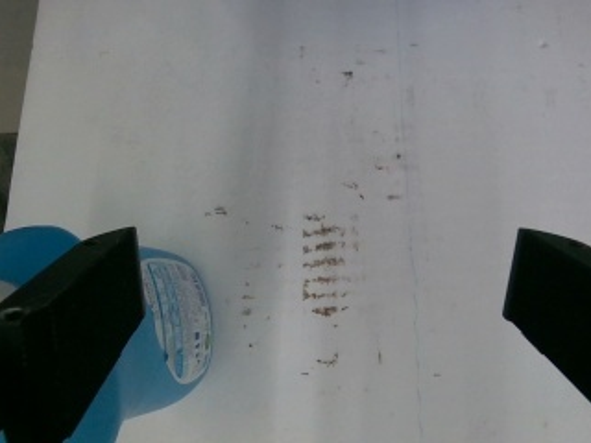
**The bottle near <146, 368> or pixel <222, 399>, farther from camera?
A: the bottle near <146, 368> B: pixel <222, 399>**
B: pixel <222, 399>

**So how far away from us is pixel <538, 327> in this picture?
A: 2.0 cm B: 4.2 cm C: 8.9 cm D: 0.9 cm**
C: 8.9 cm

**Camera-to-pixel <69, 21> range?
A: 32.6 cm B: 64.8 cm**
A: 32.6 cm

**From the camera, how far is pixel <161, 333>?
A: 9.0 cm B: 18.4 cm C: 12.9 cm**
B: 18.4 cm

